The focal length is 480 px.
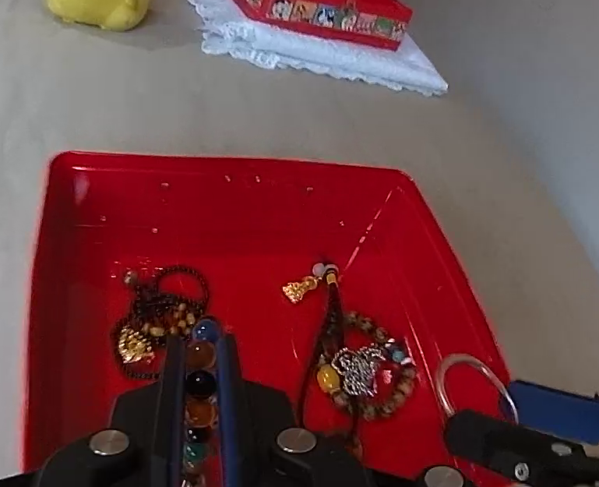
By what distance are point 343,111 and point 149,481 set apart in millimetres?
493

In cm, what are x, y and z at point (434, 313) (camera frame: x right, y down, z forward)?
(9.5, 4.8, 32.2)

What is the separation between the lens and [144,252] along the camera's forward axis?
0.309 meters

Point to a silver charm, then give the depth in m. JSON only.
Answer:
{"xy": [364, 373], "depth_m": 0.293}

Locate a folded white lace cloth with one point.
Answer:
(318, 58)

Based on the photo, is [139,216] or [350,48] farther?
[350,48]

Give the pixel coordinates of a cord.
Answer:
[297,288]

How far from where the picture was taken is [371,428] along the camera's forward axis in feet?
0.918

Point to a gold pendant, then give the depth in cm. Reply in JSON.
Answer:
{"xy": [135, 345], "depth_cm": 25.8}

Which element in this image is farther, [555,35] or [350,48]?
[555,35]

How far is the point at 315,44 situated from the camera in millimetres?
555

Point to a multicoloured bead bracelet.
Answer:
(201, 398)

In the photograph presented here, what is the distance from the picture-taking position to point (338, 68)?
0.579 m

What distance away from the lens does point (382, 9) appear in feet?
2.008

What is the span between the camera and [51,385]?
0.217 metres

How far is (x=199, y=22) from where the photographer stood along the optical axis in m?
0.572

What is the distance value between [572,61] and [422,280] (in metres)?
1.059

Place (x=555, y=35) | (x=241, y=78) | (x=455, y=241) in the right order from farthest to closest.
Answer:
(x=555, y=35), (x=241, y=78), (x=455, y=241)

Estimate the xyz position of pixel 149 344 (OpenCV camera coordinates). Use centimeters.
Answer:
(-8.4, 5.9, 26.1)

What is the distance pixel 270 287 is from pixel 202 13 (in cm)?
42.7

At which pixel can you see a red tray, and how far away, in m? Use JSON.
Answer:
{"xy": [240, 167], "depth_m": 0.307}

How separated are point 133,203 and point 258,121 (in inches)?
7.54

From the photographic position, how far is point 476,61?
4.535ft
